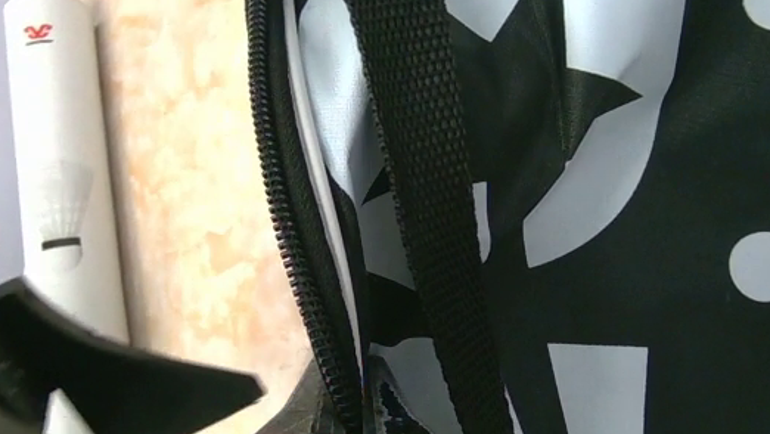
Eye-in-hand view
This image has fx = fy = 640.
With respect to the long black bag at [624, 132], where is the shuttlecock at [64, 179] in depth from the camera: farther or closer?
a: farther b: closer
a
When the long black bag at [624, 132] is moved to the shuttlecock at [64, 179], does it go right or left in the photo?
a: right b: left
b
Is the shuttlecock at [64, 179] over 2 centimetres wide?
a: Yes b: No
a
